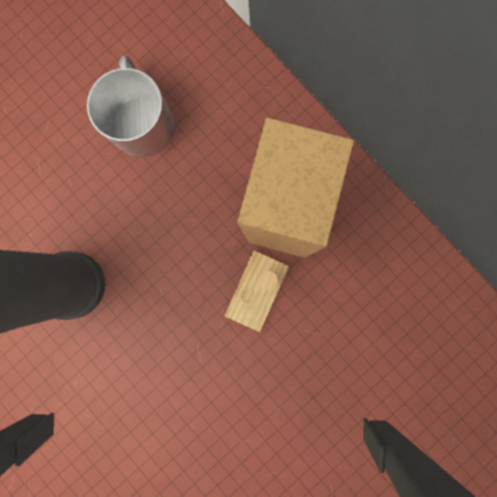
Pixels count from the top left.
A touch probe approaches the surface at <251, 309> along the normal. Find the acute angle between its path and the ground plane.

90 degrees.

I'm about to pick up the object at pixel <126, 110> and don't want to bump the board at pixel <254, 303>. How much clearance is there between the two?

18.7cm.

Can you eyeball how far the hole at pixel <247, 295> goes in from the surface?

0.4cm.

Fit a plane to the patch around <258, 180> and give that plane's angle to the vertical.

90 degrees.

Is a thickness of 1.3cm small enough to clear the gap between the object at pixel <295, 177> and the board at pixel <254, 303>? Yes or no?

No.

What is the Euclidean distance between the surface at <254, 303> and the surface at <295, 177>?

22.9cm.

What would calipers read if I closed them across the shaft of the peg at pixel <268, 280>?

2.2cm.

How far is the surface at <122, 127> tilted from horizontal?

0 degrees.

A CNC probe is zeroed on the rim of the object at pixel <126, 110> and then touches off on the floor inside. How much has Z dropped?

7.0cm.

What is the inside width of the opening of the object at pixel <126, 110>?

8.6cm.

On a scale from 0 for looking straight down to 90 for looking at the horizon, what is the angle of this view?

5 degrees.

